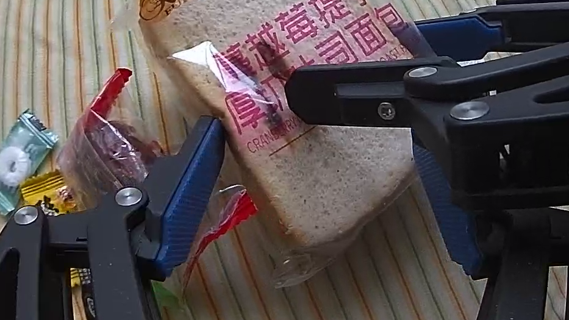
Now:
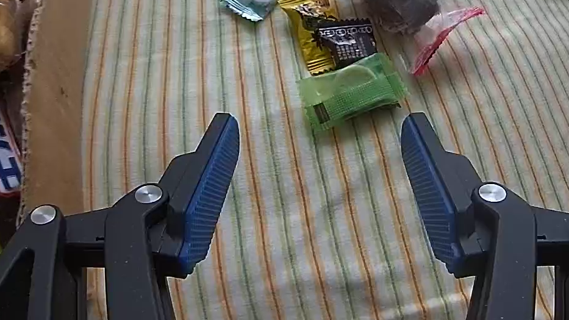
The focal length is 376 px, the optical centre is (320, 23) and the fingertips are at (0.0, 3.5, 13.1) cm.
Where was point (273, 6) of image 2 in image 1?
[22, 195]
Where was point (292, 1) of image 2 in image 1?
[36, 190]
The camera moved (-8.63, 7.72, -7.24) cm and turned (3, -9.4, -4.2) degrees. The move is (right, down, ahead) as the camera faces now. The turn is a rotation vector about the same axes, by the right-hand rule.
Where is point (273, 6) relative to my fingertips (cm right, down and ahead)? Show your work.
Same point in image 1: (22, 195)
Lens distortion: too large to triangulate
Depth by eye ≈ 19.6 cm
Right of the camera = (x - centre x) * depth / focal length = (273 - 320) * 19.6 / 376 = -2.5 cm
Down from the camera = (y - centre y) * depth / focal length = (6 - 23) * 19.6 / 376 = -0.9 cm
From the fingertips = (right, down, depth) - fingertips = (-2.5, -0.9, 19.6) - (0.0, 3.5, 13.1) = (-2.5, -4.4, 6.5) cm
Between the fingers? no
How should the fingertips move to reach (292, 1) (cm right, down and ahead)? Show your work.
Same point in image 1: (36, 190)
Lens distortion: too large to triangulate
Depth by eye ≈ 19.3 cm
Right of the camera = (x - centre x) * depth / focal length = (292 - 320) * 19.3 / 376 = -1.4 cm
Down from the camera = (y - centre y) * depth / focal length = (1 - 23) * 19.3 / 376 = -1.1 cm
From the fingertips = (right, down, depth) - fingertips = (-1.4, -1.1, 19.3) - (0.0, 3.5, 13.1) = (-1.4, -4.6, 6.2) cm
Between the fingers? no
